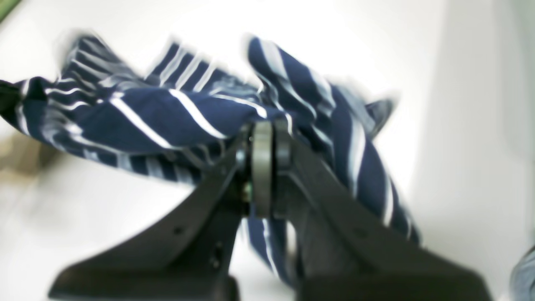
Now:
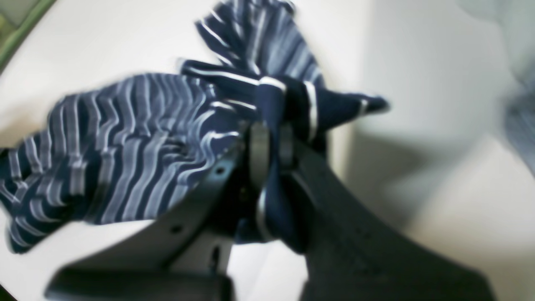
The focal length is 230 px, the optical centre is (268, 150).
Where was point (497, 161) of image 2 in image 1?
out of view
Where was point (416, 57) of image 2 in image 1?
[474, 197]
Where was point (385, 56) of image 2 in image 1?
[447, 187]
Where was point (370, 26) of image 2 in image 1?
[437, 148]
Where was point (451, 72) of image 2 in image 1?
[503, 225]
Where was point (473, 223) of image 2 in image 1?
out of view
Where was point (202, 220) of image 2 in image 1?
on the gripper
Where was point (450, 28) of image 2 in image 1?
[506, 177]
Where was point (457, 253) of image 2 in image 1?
out of view
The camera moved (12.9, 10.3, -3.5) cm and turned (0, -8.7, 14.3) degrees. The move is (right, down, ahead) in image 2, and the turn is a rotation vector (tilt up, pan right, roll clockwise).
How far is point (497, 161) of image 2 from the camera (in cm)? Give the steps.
In image 1: out of view, so can't triangulate
Depth by eye ≈ 22.6 cm
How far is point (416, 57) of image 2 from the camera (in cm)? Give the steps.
In image 1: (474, 197)
Lens distortion: small
Without the rotation = (474, 197) rotated by (0, 8.7, -14.3) degrees = (554, 139)
Disparity in x = 554 − 416 = 138 px
Pixels from centre = 554 − 268 = 286 px
Depth = (focal length × move right − pixels from centre × move ahead) / disparity = (230 × 12.9 − 286 × (-3.5)) / 138 = (2967 − (-1001)) / 138 = 3968 / 138 = 28.8 cm
